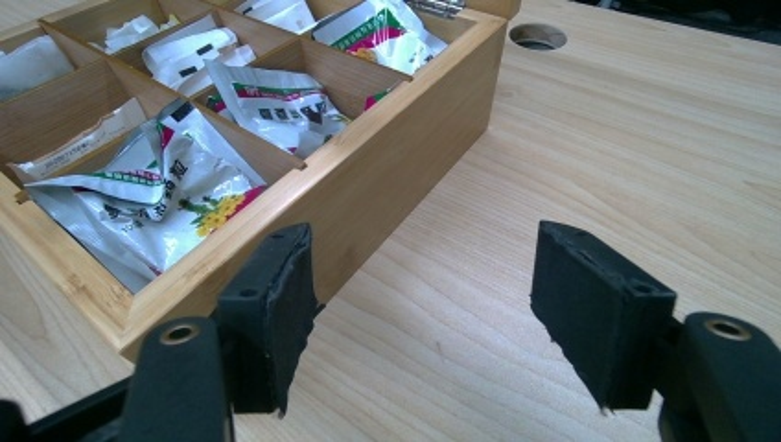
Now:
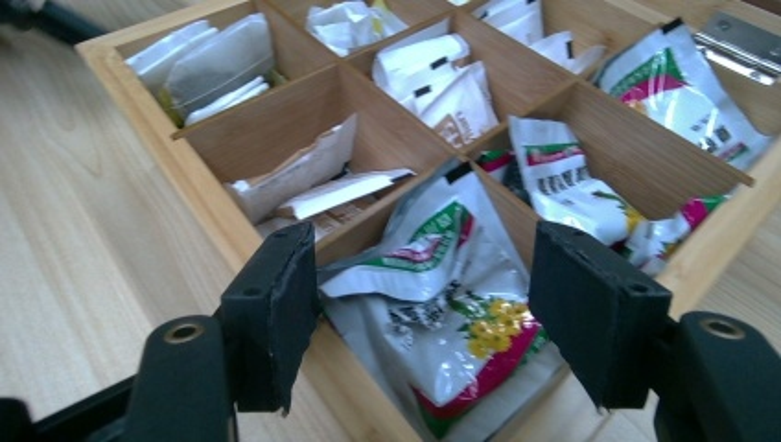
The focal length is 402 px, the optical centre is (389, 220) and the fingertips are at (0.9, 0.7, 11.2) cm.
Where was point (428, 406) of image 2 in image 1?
[153, 272]
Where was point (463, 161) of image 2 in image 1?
[185, 101]
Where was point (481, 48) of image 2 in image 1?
[244, 34]
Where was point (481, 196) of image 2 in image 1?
[205, 125]
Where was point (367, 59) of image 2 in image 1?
[137, 55]
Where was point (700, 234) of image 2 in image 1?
[362, 117]
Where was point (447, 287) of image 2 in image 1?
[166, 189]
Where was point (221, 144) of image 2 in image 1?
[3, 135]
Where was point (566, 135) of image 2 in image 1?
[307, 82]
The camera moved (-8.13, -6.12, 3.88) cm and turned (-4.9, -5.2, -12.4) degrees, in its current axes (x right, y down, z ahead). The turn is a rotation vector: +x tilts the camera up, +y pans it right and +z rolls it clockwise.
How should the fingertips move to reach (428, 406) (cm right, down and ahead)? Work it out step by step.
Match in image 1: (153, 272)
Lens distortion: small
With the camera's turn undone = (153, 272) rotated by (4.9, 5.2, 12.4) degrees = (198, 191)
Disparity in x = 198 - 428 = -230 px
Pixels from centre = 198 - 389 = -191 px
Depth = (focal length * move right - pixels from centre * move ahead) / disparity = (402 * (-8.13) - (-191) * 3.88) / (-230) = (-3268.26 - (-741.08)) / (-230) = -2527.18 / (-230) = 11.0 cm
Right of the camera = (x - centre x) * depth / focal length = (428 - 389) * 11.0 / 402 = 1.1 cm
Down from the camera = (y - centre y) * depth / focal length = (406 - 220) * 11.0 / 402 = 5.1 cm
From the fingertips = (right, down, depth) - fingertips = (1.1, 5.1, 11.0) - (0.9, 0.7, 11.2) = (0.2, 4.4, -0.2) cm
Would closing now pinch that exact spot? no
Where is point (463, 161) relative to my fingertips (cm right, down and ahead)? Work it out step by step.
Match in image 1: (185, 101)
Lens distortion: small
With the camera's turn undone = (185, 101) rotated by (4.9, 5.2, 12.4) degrees = (256, 31)
Disparity in x = 256 - 463 = -207 px
Pixels from centre = 256 - 389 = -133 px
Depth = (focal length * move right - pixels from centre * move ahead) / disparity = (402 * (-8.13) - (-133) * 3.88) / (-207) = (-3268.26 - (-516.04)) / (-207) = -2752.22 / (-207) = 13.3 cm
Right of the camera = (x - centre x) * depth / focal length = (463 - 389) * 13.3 / 402 = 2.4 cm
Down from the camera = (y - centre y) * depth / focal length = (161 - 220) * 13.3 / 402 = -2.0 cm
From the fingertips = (right, down, depth) - fingertips = (2.4, -2.0, 13.3) - (0.9, 0.7, 11.2) = (1.5, -2.7, 2.1) cm
Would closing now pinch that exact spot? no
